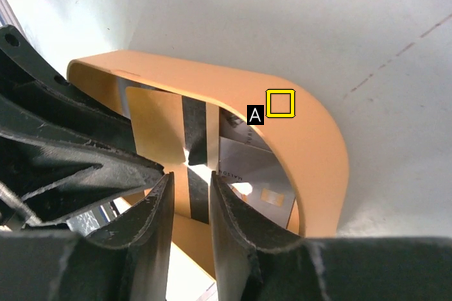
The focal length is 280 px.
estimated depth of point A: 4 inches
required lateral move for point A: Right
